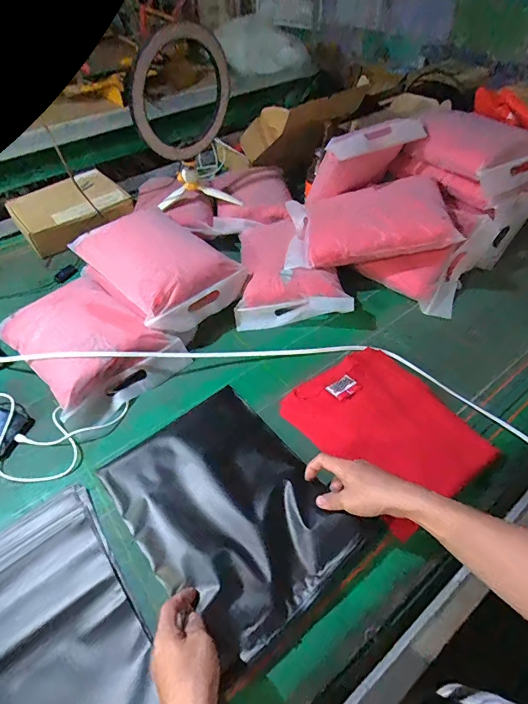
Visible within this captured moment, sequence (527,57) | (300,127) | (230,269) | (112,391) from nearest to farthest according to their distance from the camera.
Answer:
(112,391) < (230,269) < (300,127) < (527,57)

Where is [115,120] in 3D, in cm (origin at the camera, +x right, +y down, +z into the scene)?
(-53.7, -83.9, 148.0)

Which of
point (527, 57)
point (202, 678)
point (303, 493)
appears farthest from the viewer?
point (527, 57)

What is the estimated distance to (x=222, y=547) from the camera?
534 millimetres

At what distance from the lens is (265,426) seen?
68.5 cm

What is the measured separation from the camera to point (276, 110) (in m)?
0.97

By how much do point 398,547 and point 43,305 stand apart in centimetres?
73.2

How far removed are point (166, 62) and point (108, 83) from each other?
30.5 cm

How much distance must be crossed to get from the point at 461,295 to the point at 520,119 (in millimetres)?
502

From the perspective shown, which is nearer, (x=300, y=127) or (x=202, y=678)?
(x=202, y=678)

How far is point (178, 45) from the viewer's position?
166.1 cm

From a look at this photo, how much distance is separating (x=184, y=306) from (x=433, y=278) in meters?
0.50

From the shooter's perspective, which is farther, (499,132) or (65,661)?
(499,132)

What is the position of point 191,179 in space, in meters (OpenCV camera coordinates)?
(-0.175, -0.415, 0.981)

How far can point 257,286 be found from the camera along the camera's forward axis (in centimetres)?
83.4

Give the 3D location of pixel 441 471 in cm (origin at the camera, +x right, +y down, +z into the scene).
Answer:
(25.4, 17.1, 58.3)

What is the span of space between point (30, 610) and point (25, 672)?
0.06m

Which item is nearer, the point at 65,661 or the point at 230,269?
the point at 65,661

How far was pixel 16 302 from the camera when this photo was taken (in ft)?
2.95

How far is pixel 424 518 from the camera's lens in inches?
18.38

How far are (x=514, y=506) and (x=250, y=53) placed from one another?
5.653 feet

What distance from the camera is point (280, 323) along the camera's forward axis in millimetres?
834

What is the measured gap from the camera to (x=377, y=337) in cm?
84.5
